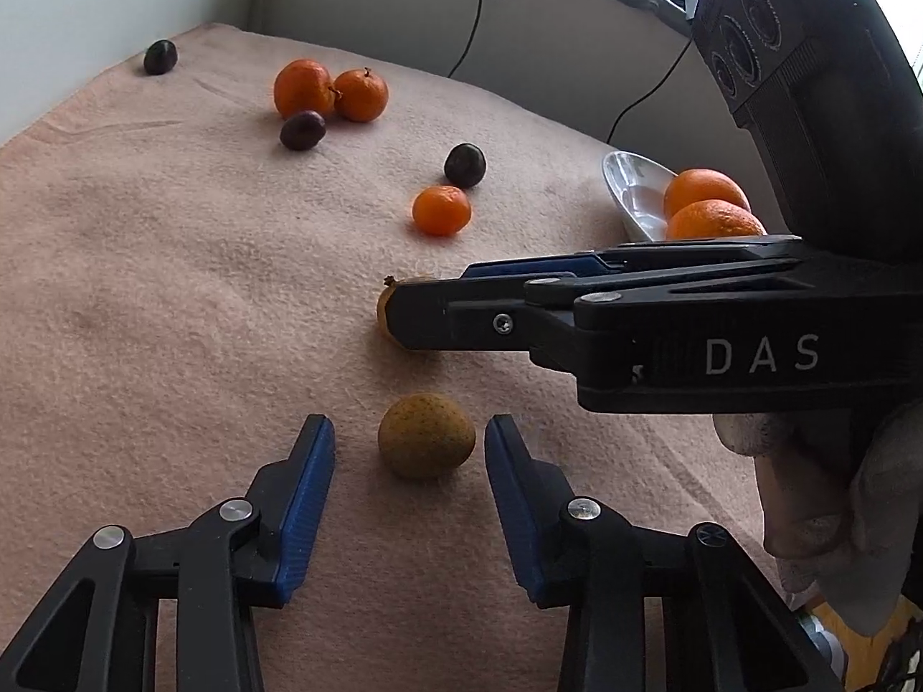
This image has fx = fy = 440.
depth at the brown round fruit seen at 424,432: 11.4 centimeters
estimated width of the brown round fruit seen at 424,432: 2.7 centimeters
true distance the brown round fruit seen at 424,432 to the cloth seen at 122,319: 10.4 centimeters
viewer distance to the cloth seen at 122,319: 12.4 centimeters
